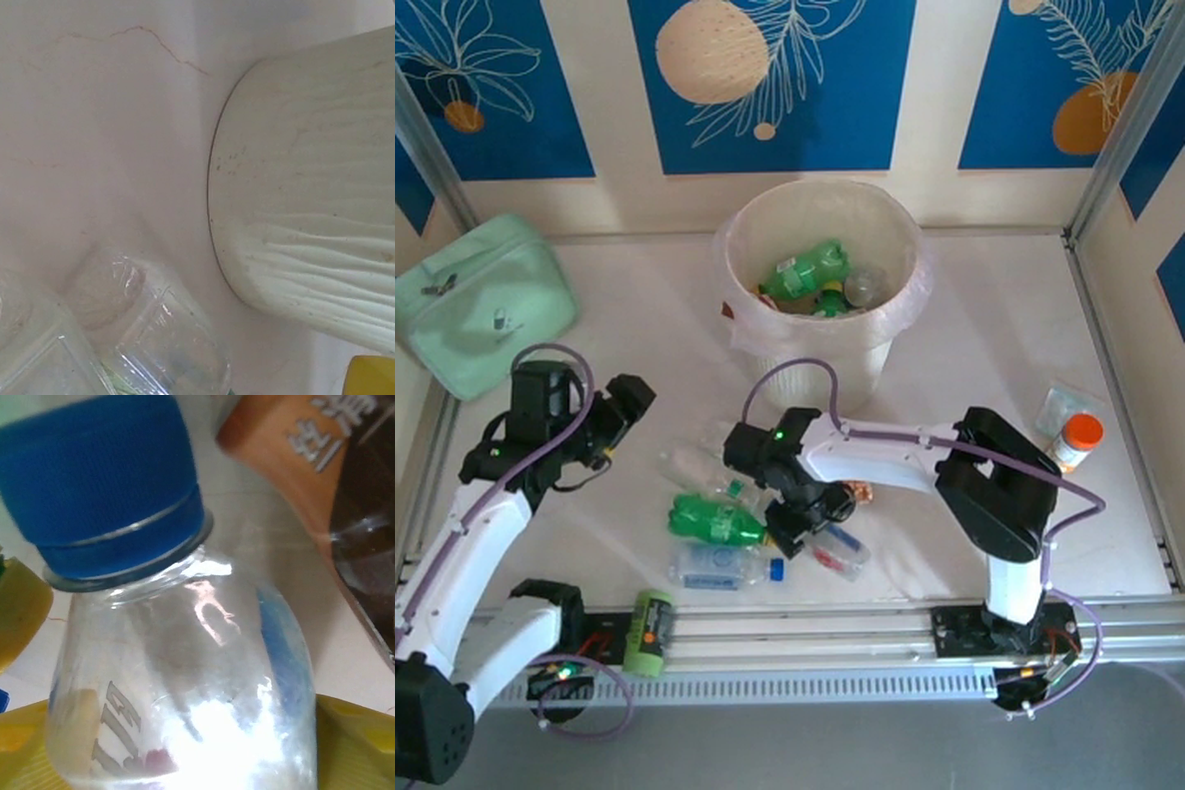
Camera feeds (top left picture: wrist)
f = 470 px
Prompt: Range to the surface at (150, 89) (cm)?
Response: 29

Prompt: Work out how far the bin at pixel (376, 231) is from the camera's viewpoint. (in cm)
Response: 26

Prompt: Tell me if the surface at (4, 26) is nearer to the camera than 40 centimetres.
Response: yes

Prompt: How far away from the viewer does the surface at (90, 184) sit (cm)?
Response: 26

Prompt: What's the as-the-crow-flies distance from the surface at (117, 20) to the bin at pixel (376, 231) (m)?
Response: 0.18

